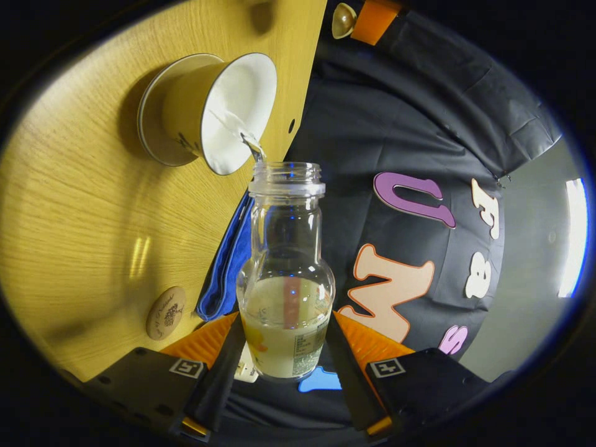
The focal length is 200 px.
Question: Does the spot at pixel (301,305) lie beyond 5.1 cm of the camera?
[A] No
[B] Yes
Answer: [B]

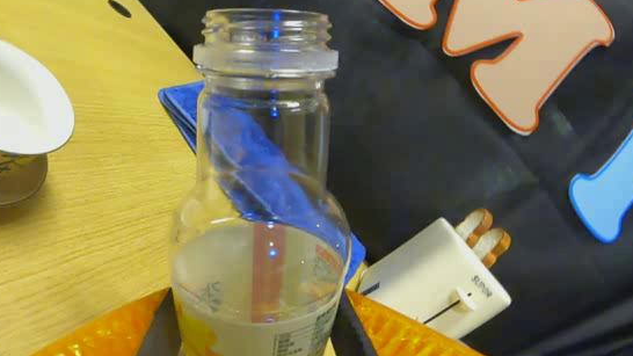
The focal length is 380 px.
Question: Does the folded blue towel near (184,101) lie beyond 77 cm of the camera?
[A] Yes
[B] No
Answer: [B]

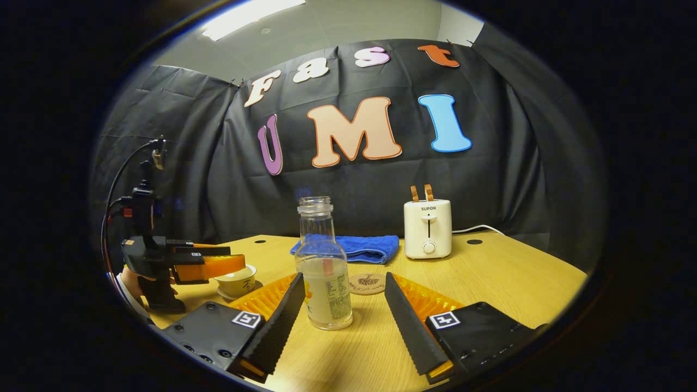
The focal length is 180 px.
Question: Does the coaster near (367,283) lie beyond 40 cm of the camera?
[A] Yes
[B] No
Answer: [B]

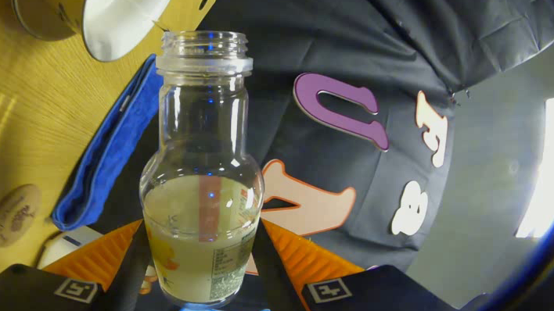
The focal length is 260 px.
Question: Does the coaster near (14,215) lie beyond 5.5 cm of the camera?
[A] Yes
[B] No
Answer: [A]

